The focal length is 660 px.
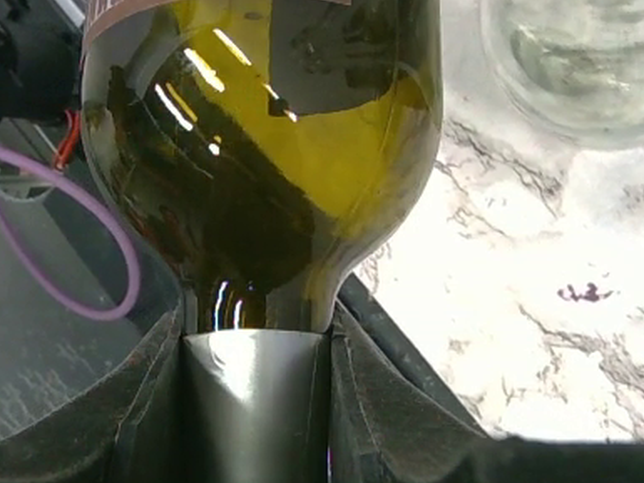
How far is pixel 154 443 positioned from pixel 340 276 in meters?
0.052

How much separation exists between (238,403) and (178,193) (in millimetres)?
37

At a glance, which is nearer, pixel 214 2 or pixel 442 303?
pixel 214 2

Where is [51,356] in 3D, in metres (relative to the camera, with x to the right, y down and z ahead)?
(-0.207, 0.088, 0.491)

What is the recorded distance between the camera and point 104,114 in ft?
0.378

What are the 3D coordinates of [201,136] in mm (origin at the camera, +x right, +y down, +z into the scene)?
(-20, -17, 107)

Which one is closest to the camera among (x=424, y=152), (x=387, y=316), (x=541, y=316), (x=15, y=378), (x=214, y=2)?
(x=214, y=2)

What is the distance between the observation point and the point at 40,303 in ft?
1.604

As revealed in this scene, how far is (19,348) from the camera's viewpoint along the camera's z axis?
503mm

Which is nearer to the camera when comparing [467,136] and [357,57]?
[357,57]

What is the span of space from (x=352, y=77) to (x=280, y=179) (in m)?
0.021

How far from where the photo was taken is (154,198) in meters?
0.114

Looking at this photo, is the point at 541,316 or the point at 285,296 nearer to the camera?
the point at 285,296

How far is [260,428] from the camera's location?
11.0cm

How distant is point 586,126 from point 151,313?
0.326 meters

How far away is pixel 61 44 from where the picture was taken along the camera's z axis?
43.1cm

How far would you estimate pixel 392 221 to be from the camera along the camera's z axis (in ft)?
0.415

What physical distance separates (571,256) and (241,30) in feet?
0.921

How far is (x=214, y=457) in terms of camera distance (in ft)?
0.358

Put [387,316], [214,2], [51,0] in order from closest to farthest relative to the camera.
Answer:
[214,2] → [387,316] → [51,0]

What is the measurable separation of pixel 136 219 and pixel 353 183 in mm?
41

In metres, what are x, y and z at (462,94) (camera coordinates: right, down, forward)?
(0.075, -0.079, 0.356)

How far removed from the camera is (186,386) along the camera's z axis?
0.111m
